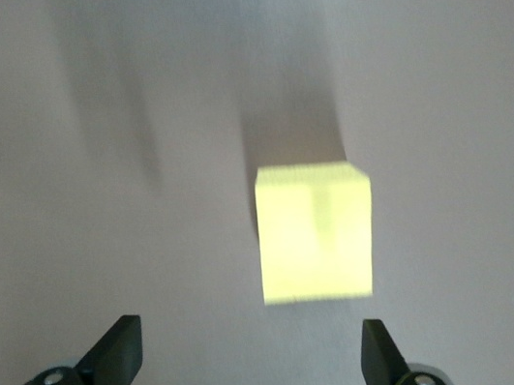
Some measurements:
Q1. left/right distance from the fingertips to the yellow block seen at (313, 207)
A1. Right by 3 cm.

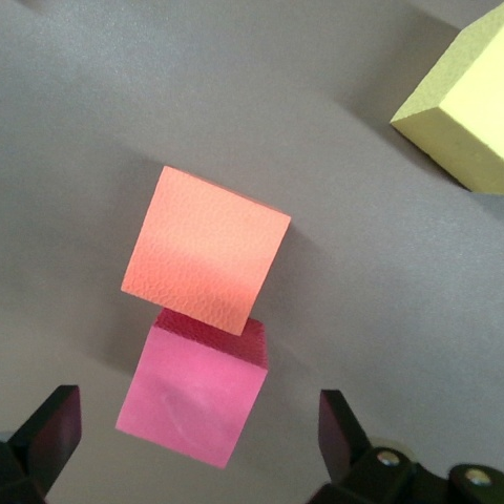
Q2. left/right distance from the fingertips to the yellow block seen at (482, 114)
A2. Right by 12 cm.

